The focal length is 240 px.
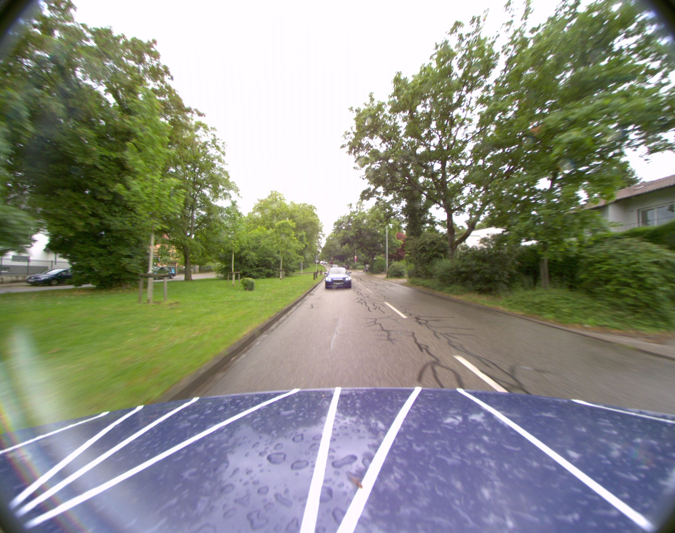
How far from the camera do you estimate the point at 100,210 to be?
38.3 feet

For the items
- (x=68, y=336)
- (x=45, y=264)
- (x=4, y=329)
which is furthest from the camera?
(x=45, y=264)

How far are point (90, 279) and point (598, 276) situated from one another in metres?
21.0

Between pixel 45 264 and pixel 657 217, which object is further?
pixel 45 264

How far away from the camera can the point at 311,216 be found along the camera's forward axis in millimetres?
47341

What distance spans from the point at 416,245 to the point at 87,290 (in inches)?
850

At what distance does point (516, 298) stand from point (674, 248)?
4.31 m

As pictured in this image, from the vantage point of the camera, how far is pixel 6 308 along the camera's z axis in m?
8.09

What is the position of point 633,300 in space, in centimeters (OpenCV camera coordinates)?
(709, 76, 571)

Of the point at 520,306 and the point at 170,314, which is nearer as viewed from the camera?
the point at 170,314

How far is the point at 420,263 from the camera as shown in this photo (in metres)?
18.3

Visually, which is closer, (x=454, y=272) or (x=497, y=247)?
(x=497, y=247)

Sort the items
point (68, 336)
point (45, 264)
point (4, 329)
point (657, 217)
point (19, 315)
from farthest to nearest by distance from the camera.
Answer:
point (45, 264), point (657, 217), point (19, 315), point (4, 329), point (68, 336)

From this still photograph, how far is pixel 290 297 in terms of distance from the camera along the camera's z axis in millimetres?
11368

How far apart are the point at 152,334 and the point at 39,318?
4.45 metres

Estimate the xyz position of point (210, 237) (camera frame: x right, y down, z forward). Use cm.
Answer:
(-1361, -337, 2511)

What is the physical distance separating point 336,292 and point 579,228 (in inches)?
430

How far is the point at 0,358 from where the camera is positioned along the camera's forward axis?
3.84m

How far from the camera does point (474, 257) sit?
36.7ft

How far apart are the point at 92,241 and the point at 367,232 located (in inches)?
1176

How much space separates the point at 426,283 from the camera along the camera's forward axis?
16774mm

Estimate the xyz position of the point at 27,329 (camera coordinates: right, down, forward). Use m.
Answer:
(-7.28, 1.40, 5.54)

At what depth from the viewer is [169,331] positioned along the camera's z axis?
219 inches
